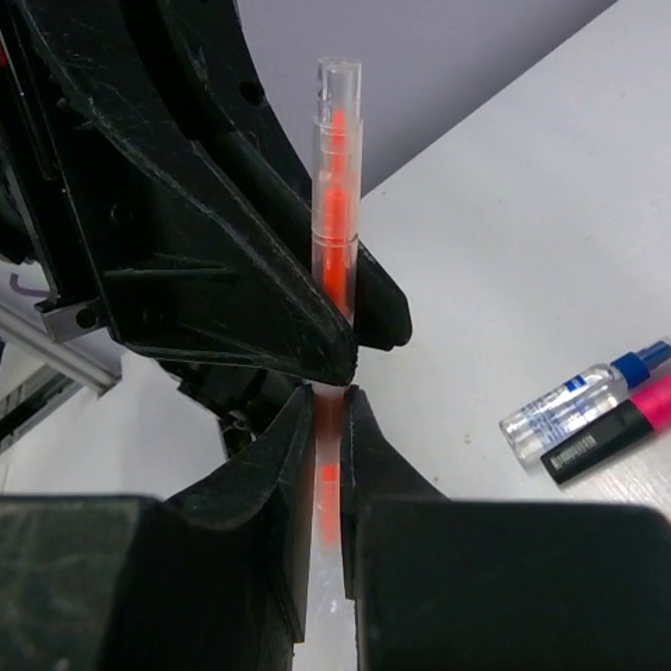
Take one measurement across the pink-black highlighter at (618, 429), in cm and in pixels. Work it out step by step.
Actual span ≈ 2.5 cm
Edge pixels: (609, 412), (628, 446)
Apparent span = sqrt((628 - 609)^2 + (446 - 412)^2) = 39 px
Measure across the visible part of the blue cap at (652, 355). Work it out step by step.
Actual span ≈ 3.8 cm
Edge pixels: (622, 375), (669, 344)
Apparent span = sqrt((669 - 622)^2 + (375 - 344)^2) = 56 px
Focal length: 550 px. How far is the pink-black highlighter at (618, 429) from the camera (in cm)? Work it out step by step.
Depth = focal length * actual span / apparent span = 550 * 2.5 / 39 = 35.3 cm
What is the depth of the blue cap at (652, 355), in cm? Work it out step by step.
Depth = focal length * actual span / apparent span = 550 * 3.8 / 56 = 37.3 cm
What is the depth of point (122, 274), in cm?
14.7
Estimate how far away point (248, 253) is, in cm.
12.1
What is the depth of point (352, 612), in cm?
3.0
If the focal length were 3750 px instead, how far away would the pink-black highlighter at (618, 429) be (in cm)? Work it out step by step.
Depth = focal length * actual span / apparent span = 3750 * 2.5 / 39 = 240.4 cm
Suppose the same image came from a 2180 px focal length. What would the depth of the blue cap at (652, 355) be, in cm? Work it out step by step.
Depth = focal length * actual span / apparent span = 2180 * 3.8 / 56 = 147.9 cm
